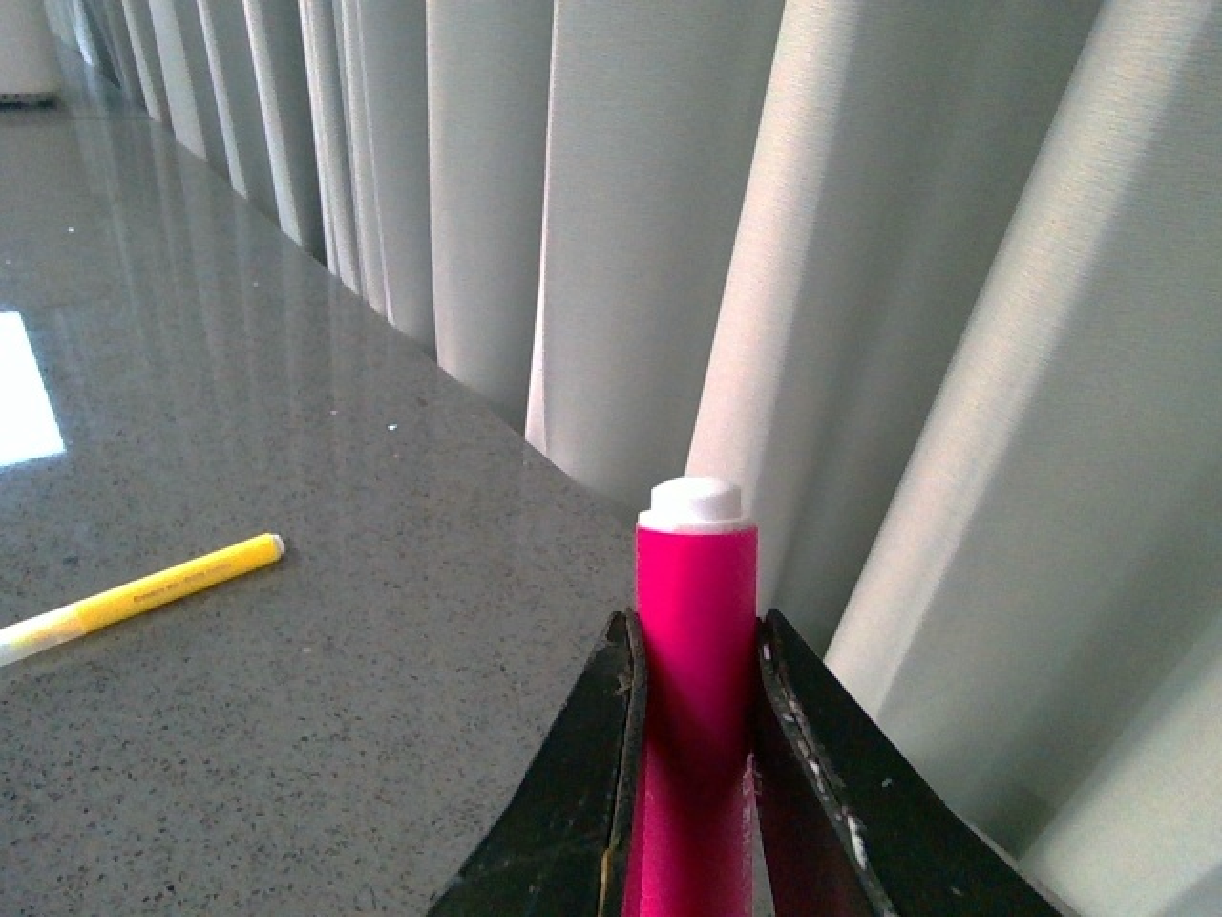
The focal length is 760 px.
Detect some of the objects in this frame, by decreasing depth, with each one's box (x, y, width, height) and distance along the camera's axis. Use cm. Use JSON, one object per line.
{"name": "yellow marker", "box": [0, 533, 284, 134], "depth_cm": 34.9}
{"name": "grey curtain", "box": [48, 0, 1174, 917], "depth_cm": 25.0}

